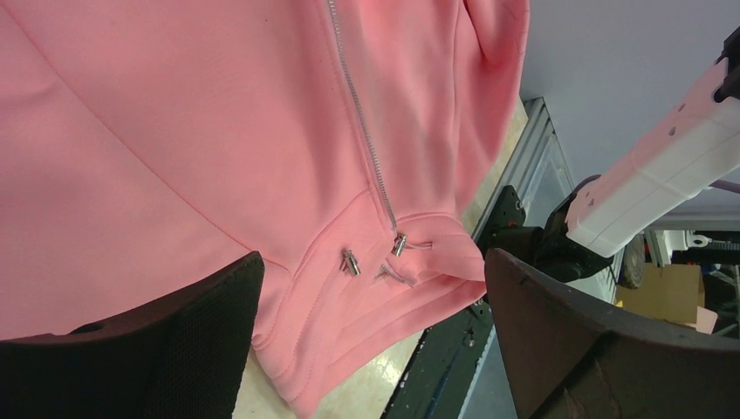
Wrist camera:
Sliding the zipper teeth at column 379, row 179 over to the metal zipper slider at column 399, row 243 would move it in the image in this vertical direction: down.
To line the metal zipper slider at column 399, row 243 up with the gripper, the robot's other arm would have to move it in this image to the left.
